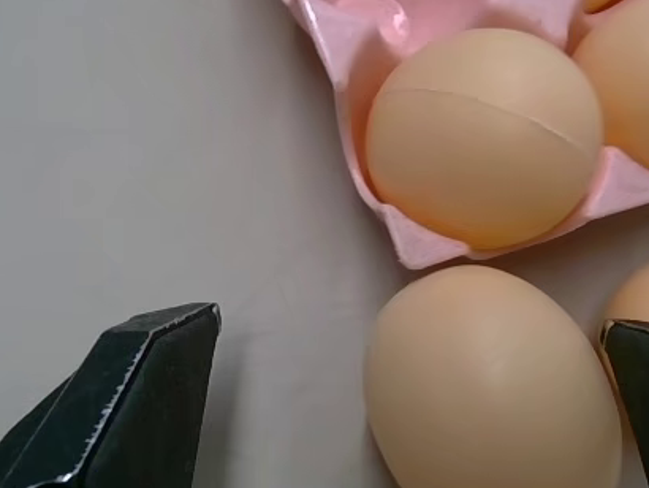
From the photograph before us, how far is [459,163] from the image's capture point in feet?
0.331

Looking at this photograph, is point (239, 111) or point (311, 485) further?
point (239, 111)

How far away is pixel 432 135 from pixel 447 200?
11 mm

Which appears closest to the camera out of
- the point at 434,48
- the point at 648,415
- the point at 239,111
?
the point at 648,415

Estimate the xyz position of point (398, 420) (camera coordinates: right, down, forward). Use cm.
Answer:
(1.1, 2.6, 9.1)

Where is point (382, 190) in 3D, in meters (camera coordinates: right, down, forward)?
(0.010, -0.009, 0.112)

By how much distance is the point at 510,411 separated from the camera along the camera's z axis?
0.272 ft

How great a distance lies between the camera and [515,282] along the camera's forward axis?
0.330 feet

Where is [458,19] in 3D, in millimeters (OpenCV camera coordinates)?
(29, -47, 135)

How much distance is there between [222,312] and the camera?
116mm

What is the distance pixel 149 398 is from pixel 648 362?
6.6 cm

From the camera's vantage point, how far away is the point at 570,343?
8.6cm

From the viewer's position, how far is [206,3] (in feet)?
0.508

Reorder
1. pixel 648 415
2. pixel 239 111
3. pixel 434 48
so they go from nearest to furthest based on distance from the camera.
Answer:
pixel 648 415 < pixel 434 48 < pixel 239 111

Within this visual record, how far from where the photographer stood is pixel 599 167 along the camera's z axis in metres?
0.107

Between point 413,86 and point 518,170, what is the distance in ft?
0.074

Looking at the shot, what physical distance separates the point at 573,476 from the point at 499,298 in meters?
0.027

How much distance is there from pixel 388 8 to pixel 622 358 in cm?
9.1

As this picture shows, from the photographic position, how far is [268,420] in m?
0.107

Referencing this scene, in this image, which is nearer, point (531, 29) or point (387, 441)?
point (387, 441)

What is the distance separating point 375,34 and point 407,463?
0.252 feet

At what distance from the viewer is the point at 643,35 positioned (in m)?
0.115

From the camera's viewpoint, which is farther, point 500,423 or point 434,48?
point 434,48
